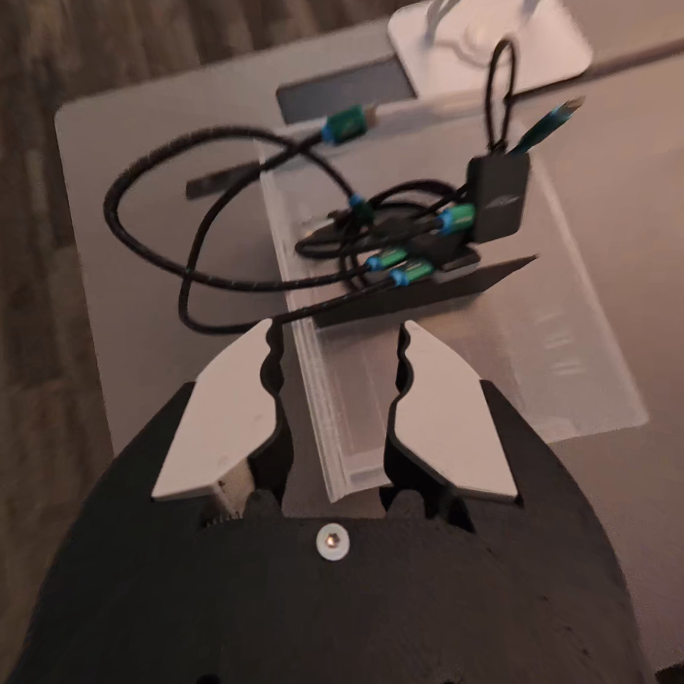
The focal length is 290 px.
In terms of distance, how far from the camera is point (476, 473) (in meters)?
0.065

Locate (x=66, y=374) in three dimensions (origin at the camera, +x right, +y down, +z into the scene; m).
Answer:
(-0.989, 0.118, 1.028)

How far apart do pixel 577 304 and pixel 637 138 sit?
30.7 centimetres

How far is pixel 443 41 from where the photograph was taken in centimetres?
36.6

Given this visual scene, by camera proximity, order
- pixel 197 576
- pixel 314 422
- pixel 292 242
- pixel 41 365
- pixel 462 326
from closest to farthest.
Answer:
pixel 197 576
pixel 314 422
pixel 292 242
pixel 462 326
pixel 41 365

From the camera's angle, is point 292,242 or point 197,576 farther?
point 292,242

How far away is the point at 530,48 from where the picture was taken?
1.197 feet

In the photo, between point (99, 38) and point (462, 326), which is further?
point (99, 38)

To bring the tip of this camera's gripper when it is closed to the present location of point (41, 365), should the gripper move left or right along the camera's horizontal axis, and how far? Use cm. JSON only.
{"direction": "left", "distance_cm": 108.6}

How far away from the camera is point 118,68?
1.276 metres

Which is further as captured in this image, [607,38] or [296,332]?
[607,38]

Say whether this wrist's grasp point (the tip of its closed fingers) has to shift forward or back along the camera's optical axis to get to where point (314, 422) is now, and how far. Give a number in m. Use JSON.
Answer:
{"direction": "forward", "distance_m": 0.059}

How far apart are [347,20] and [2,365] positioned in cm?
200.5

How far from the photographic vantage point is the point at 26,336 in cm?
105.7

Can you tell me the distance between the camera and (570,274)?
21.2 cm

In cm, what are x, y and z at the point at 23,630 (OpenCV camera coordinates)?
(-99.1, 89.7, 89.4)

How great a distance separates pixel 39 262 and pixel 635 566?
5.723 feet

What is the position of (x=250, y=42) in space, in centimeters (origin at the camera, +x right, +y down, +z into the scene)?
(-41.2, -134.5, 128.9)

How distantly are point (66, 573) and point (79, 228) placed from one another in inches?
16.28

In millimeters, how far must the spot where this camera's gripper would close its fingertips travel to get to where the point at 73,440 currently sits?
1298

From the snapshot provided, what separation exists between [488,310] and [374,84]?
0.318 m

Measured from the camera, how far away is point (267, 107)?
0.357 metres

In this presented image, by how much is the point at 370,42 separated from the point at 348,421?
47.9 centimetres

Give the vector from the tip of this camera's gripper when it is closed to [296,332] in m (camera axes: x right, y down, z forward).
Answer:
(-0.034, 0.002, 0.070)

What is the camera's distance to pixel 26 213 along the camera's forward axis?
114.9cm

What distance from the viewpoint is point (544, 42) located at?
14.43 inches

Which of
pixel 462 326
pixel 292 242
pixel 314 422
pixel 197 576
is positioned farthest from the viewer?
pixel 462 326
